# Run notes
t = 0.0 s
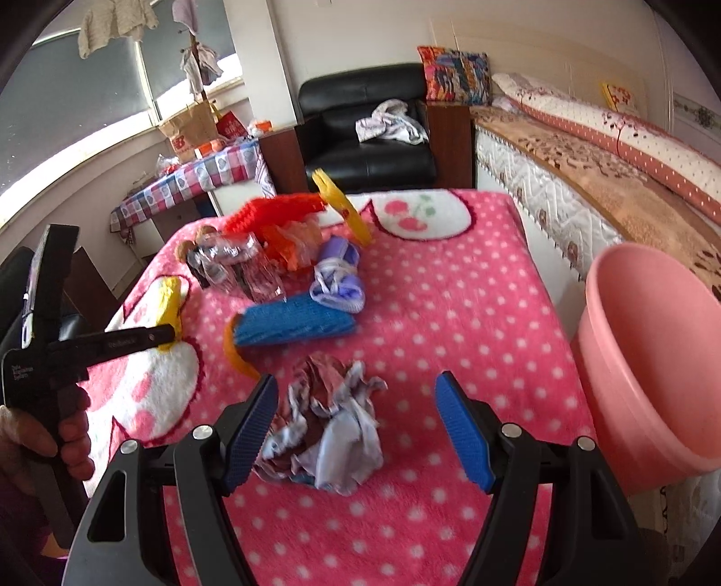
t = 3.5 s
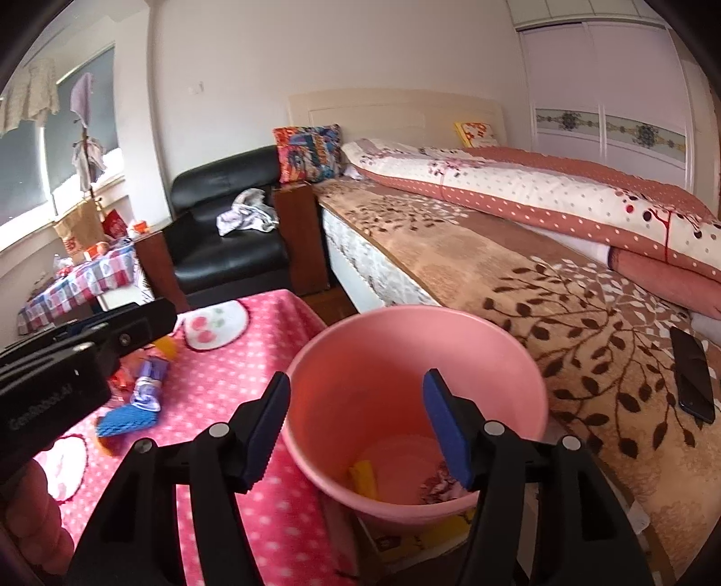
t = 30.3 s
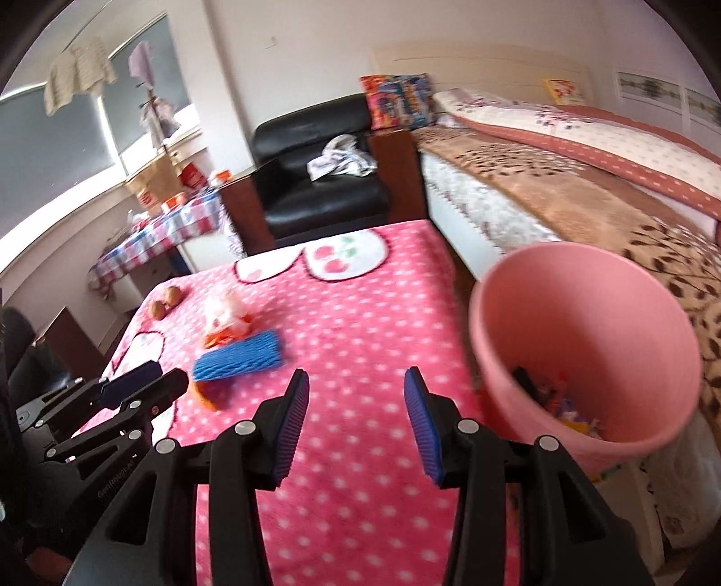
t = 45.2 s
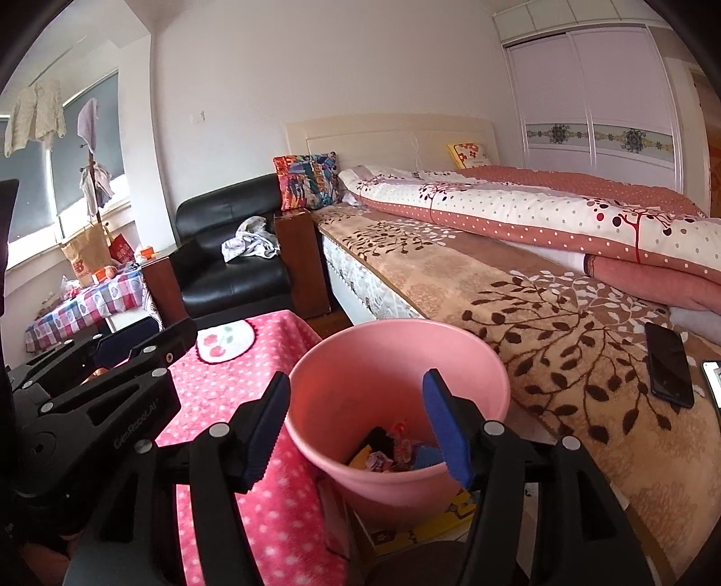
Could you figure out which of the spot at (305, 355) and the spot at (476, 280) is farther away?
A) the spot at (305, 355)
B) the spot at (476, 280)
B
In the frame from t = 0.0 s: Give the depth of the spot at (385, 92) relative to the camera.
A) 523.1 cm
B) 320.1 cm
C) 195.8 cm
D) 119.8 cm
D
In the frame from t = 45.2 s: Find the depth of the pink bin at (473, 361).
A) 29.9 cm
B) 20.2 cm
A
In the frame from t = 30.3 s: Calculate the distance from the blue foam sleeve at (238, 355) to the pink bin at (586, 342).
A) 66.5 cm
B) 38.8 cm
B
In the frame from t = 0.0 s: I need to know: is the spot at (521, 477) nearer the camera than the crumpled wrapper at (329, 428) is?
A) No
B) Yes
B
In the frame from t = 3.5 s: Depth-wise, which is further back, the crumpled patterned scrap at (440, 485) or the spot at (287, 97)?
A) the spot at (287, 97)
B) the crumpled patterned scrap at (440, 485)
A
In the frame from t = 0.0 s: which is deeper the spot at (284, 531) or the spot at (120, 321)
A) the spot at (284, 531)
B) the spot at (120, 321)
B
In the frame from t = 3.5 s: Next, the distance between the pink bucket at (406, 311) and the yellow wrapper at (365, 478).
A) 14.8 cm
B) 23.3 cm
B
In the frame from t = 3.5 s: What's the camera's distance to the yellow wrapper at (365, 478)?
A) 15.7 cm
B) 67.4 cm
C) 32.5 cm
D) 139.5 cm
C
